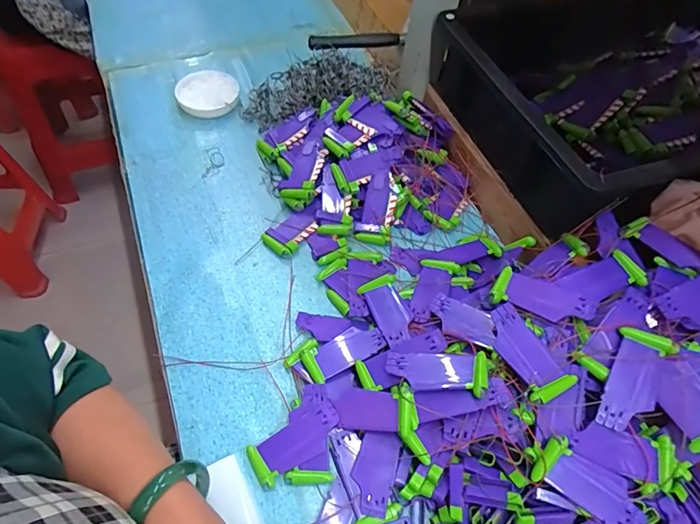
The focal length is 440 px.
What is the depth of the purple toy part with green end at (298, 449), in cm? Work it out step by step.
Endpoints: (254, 473), (335, 409)
Physical size ~ 9.5 cm
Size in pixels = sqrt((335 - 254)**2 + (473 - 409)**2) = 103 px
Distance from the camera = focal length * physical size / size in pixels = 440 * 9.5 / 103 = 40.6 cm
